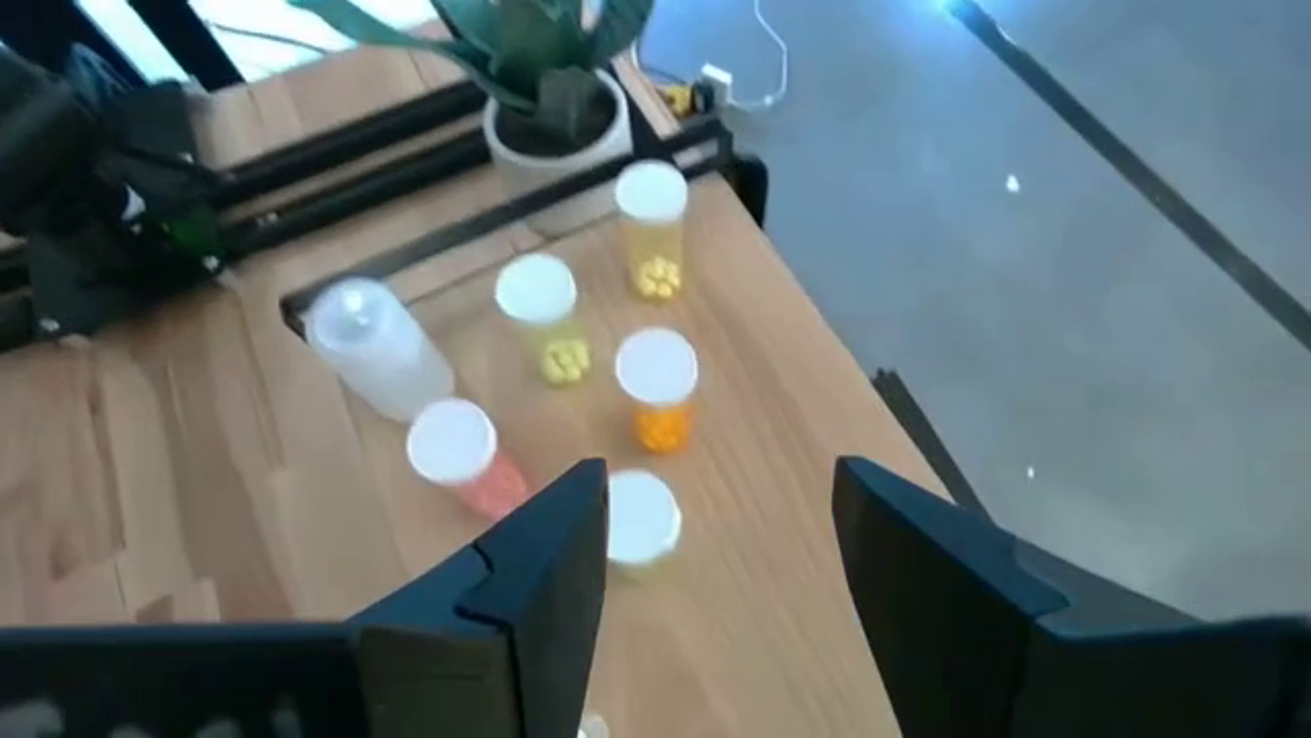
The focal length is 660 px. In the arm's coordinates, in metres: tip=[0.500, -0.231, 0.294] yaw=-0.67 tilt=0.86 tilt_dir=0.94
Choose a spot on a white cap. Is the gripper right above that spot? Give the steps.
White cap: pixel (453, 431)
Where the gripper would land: (714, 619)
Error right in the picture: about -0.080 m
Error up in the picture: about 0.045 m
Picture right, in the arm's axes = (cos(yaw), sin(yaw)) = (cos(-0.67), sin(-0.67)) = (0.784, -0.621)
Picture up, in the arm's axes = (-sin(yaw), cos(yaw)) = (0.621, 0.784)
Move = error right * picture right + error up * picture up = -0.080 * (0.784, -0.621) + 0.045 * (0.621, 0.784) = (-0.035, 0.085) m
Target = tip + move = (0.500, -0.231) + (-0.035, 0.085) = (0.465, -0.146) m
Distance to move = sqrt((-0.035)^2 + 0.085^2) = 0.092 m
Lined up (within 0.02 m)? 0.092 >= 0.02, so no
